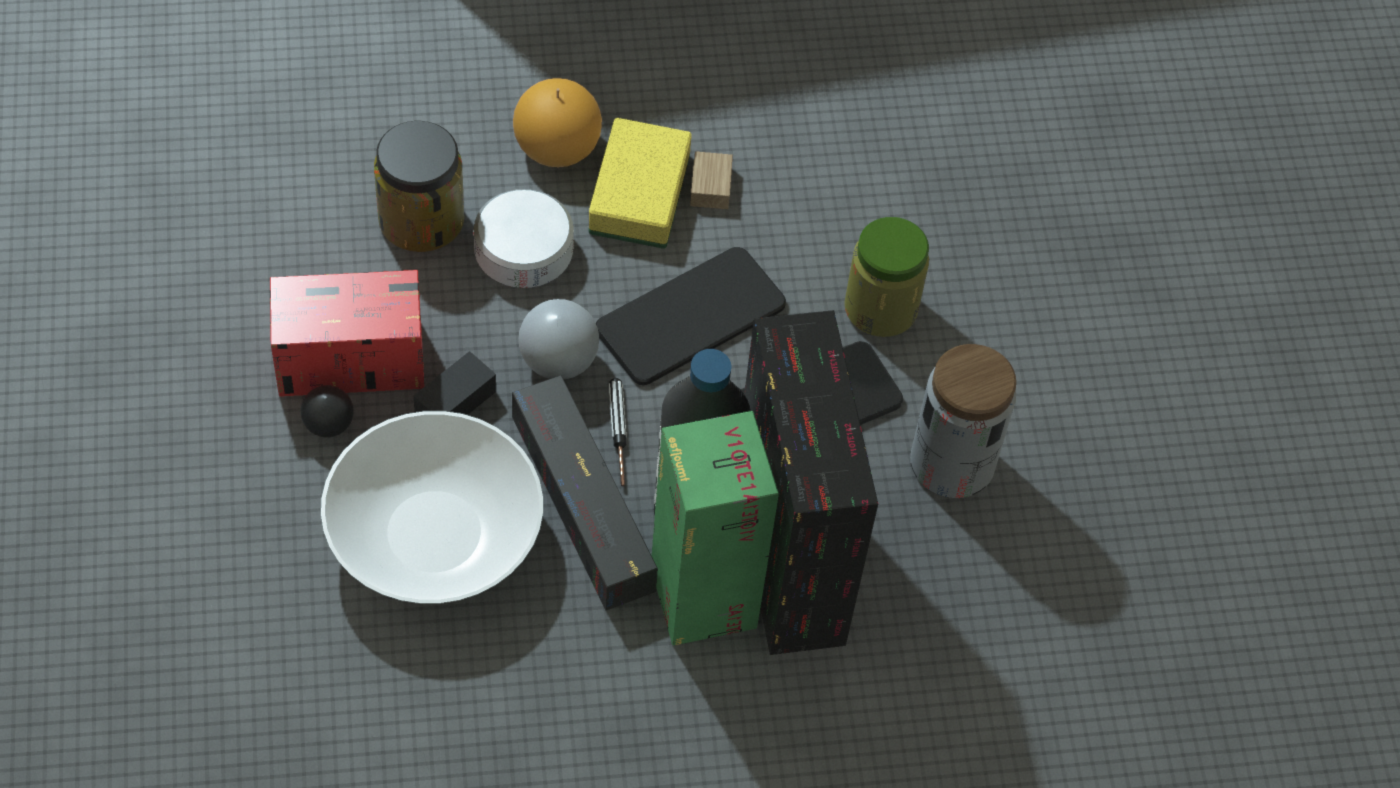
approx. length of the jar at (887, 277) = 11 cm
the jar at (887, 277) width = 6 cm
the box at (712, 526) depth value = 184 cm
